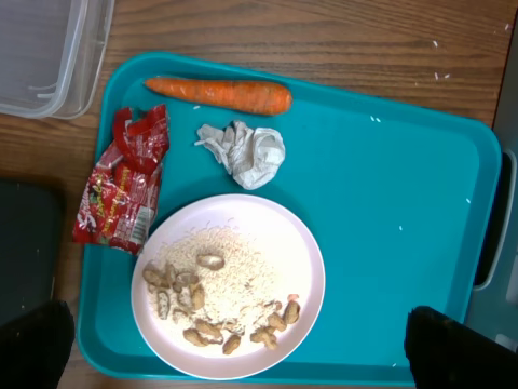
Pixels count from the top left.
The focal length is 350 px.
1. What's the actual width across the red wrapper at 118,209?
Something like 2.2 inches.
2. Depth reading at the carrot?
Maybe 12.0 inches.
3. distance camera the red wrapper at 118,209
Roughly 11.9 inches from the viewpoint.
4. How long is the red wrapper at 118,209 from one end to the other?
4.3 inches or so.
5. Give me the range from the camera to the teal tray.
Its depth is about 14.5 inches.
